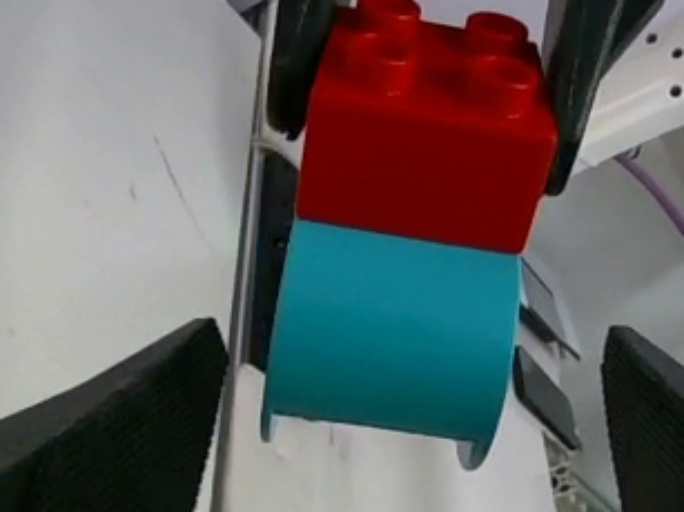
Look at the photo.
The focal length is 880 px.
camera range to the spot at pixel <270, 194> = 65 centimeters
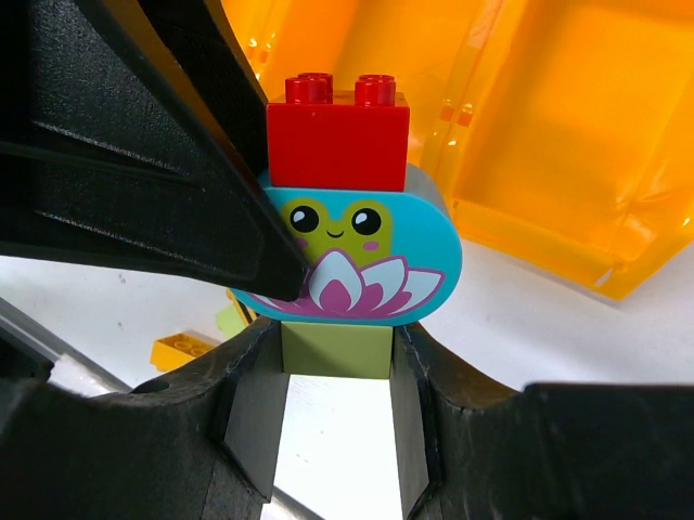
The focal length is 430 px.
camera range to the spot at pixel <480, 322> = 29 centimeters
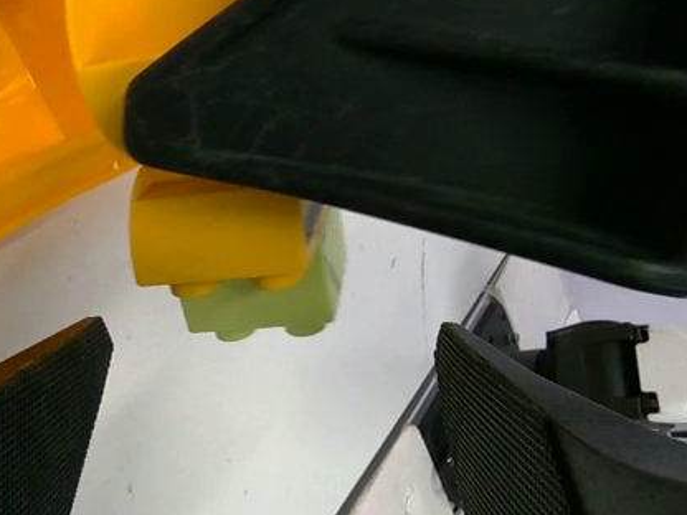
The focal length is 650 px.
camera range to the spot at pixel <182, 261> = 11 centimeters
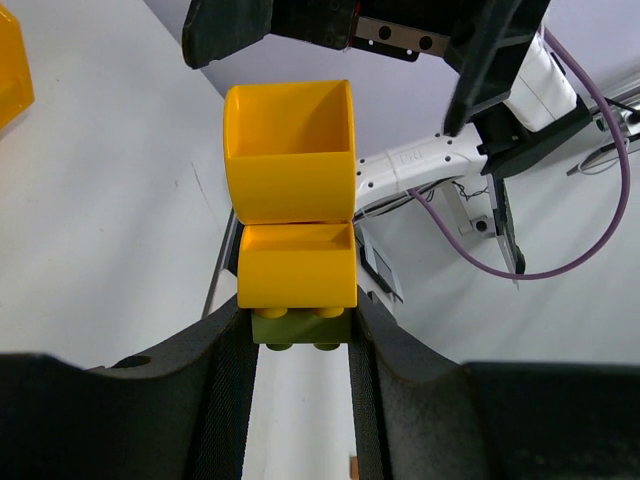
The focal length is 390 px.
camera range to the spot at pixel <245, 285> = 10 centimeters
